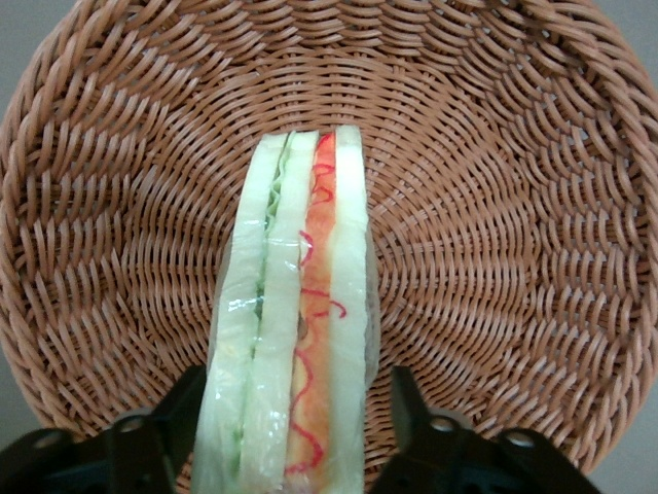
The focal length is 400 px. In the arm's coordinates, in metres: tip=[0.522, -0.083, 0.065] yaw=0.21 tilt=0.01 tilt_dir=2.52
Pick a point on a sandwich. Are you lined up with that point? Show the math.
Sandwich: pixel (294, 320)
Going straight down, the gripper lands at: (302, 380)
Error right in the image ≈ 0.001 m
Error up in the image ≈ 0.035 m
Image right, in the arm's axes = (cos(yaw), sin(yaw)) = (cos(0.21), sin(0.21)) = (0.978, 0.208)
Image up, in the arm's axes = (-sin(yaw), cos(yaw)) = (-0.208, 0.978)
Move = error right × image right + error up × image up = 0.001 × (0.978, 0.208) + 0.035 × (-0.208, 0.978) = (-0.006, 0.034) m
Goal = tip + move = (0.522, -0.083) + (-0.006, 0.034) = (0.516, -0.049) m
Length of the move = √((-0.006)² + 0.034²) = 0.035 m
Lined up (within 0.02 m)? 0.035 ≥ 0.02, so no
